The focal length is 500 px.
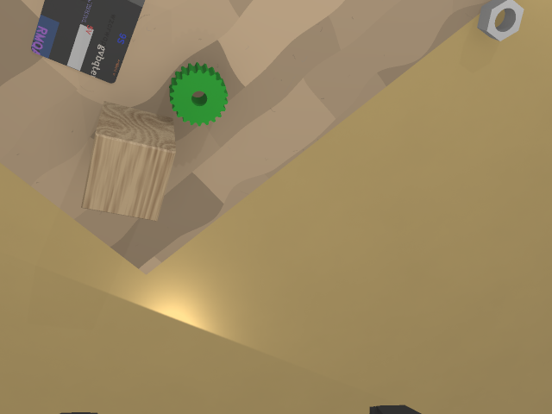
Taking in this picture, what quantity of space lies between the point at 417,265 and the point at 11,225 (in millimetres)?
354

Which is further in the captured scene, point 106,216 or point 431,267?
point 431,267

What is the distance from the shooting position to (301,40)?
35.2 centimetres

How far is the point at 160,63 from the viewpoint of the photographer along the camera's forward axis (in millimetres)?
341

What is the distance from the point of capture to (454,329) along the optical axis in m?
0.541

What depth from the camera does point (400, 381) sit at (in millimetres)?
568

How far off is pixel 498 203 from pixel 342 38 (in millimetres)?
224

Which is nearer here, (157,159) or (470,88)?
(157,159)

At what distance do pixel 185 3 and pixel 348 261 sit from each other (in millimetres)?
261

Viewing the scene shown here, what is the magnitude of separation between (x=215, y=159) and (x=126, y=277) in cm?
13.0

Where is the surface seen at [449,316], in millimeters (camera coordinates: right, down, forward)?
(184, 116, 529)

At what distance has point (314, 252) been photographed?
449 millimetres

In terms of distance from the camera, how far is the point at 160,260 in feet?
1.380

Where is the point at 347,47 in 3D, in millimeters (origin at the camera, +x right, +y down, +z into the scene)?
(51, -115, 361)

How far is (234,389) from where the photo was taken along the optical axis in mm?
518

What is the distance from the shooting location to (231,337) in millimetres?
481

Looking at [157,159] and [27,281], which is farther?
[27,281]
